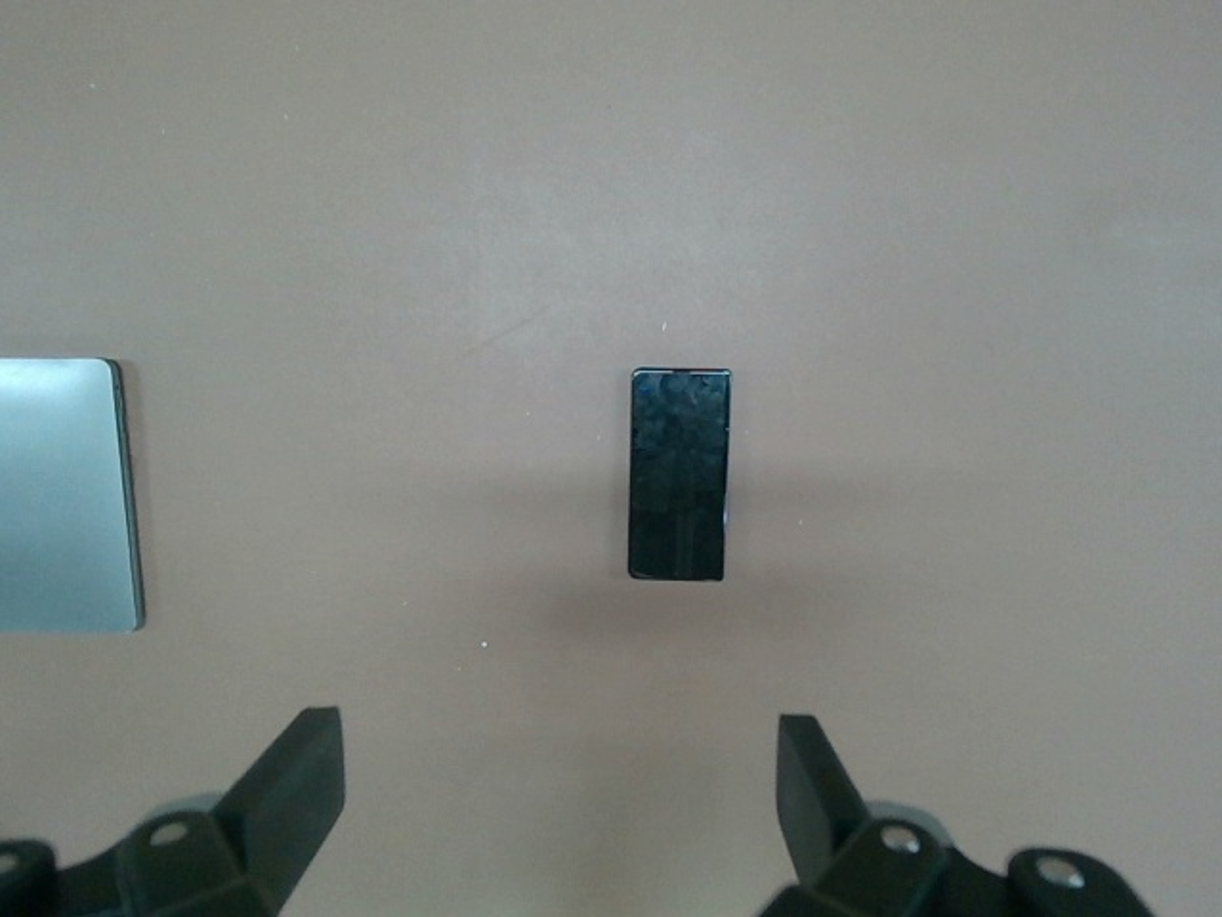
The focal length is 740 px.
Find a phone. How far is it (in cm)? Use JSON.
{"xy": [680, 405], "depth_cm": 54.1}
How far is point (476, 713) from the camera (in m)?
0.580
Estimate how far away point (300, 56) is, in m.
0.516
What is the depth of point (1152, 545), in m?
0.547
